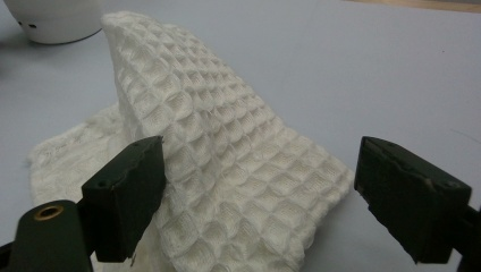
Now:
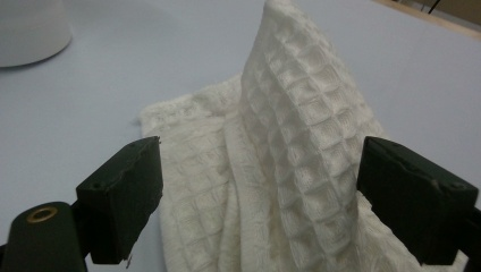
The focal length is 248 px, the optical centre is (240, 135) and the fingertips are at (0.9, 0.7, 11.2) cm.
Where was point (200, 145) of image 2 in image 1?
[87, 167]
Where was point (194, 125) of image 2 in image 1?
[82, 150]
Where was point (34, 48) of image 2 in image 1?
out of view
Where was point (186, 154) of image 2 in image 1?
[72, 179]
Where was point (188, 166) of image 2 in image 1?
[75, 189]
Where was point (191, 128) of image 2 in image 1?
[78, 154]
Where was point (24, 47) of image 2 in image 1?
out of view
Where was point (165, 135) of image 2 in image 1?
[51, 167]
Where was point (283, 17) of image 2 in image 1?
[114, 29]
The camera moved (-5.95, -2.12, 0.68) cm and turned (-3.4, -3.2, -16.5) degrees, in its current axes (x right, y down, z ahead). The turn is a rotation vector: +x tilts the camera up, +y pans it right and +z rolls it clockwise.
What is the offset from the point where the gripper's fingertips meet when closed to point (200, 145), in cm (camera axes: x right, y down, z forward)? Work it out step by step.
Same point in image 1: (87, 167)
Lens distortion: small
With the camera's turn undone = (87, 167) rotated by (3.4, 3.2, 16.5) degrees = (105, 110)
Shift in x = 105 − 200 = -95 px
Pixels from centre = 105 − 240 = -135 px
Depth = (focal length × move right − pixels from centre × move ahead) ÷ shift = (248 × (-5.95) − (-135) × 0.68) ÷ (-95) = (-1475.6 − (-91.8)) ÷ (-95) = -1383.8 ÷ (-95) = 14.6 cm
Right of the camera = (x − centre x) × depth ÷ focal length = (200 − 240) × 14.6 ÷ 248 = -2.4 cm
Down from the camera = (y − centre y) × depth ÷ focal length = (145 − 135) × 14.6 ÷ 248 = 0.6 cm
Offset = (right, down, depth) − fingertips = (-2.4, 0.6, 14.6) − (0.9, 0.7, 11.2) = (-3.3, -0.1, 3.4) cm
Between the fingers? no
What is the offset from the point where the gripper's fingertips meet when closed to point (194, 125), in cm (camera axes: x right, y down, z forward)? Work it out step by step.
Same point in image 1: (82, 150)
Lens distortion: small
With the camera's turn undone = (82, 150) rotated by (3.4, 3.2, 16.5) degrees = (104, 93)
Shift in x = 104 − 194 = -90 px
Pixels from centre = 104 − 240 = -136 px
Depth = (focal length × move right − pixels from centre × move ahead) ÷ shift = (248 × (-5.95) − (-136) × 0.68) ÷ (-90) = (-1475.6 − (-92.48)) ÷ (-90) = -1383.12 ÷ (-90) = 15.4 cm
Right of the camera = (x − centre x) × depth ÷ focal length = (194 − 240) × 15.4 ÷ 248 = -2.9 cm
Down from the camera = (y − centre y) × depth ÷ focal length = (125 − 135) × 15.4 ÷ 248 = -0.6 cm
Offset = (right, down, depth) − fingertips = (-2.9, -0.6, 15.4) − (0.9, 0.7, 11.2) = (-3.8, -1.3, 4.2) cm
Between the fingers? no
